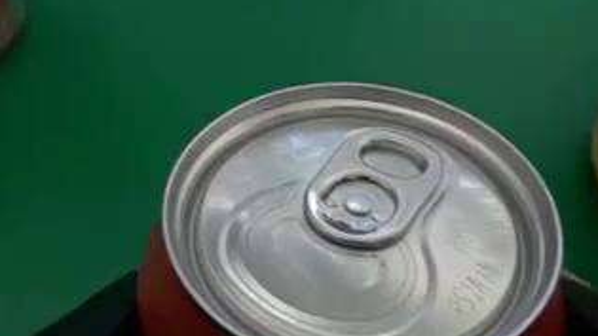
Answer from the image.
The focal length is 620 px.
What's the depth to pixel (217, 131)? About 93 millimetres.
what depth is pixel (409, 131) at The depth is 96 millimetres.
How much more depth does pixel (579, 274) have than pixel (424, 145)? by 165 millimetres
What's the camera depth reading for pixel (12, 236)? Around 251 millimetres.
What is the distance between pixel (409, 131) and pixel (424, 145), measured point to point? About 4 millimetres apart.
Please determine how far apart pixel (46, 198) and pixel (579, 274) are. 226 millimetres
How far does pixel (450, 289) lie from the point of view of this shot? Around 77 millimetres.
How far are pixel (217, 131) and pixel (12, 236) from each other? The distance is about 194 millimetres.
